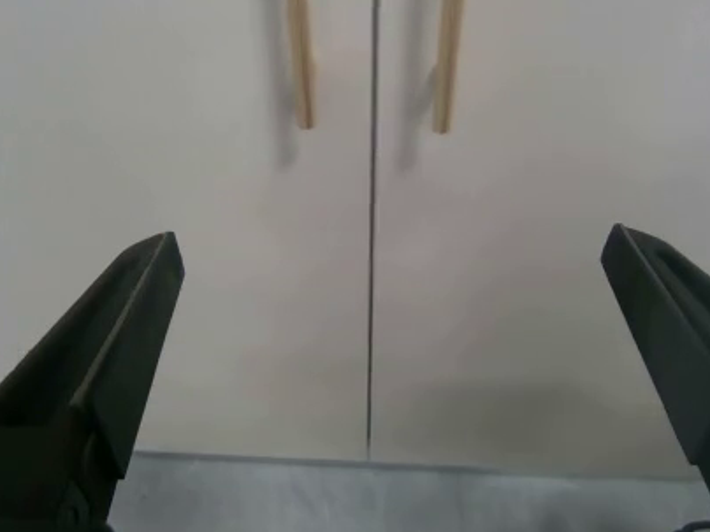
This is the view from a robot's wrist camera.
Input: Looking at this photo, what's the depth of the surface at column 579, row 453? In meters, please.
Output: 0.666 meters
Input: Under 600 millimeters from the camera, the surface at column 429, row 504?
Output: nope
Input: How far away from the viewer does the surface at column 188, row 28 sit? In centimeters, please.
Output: 32.3 centimeters
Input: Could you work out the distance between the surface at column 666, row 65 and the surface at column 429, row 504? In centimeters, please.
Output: 64.1 centimeters
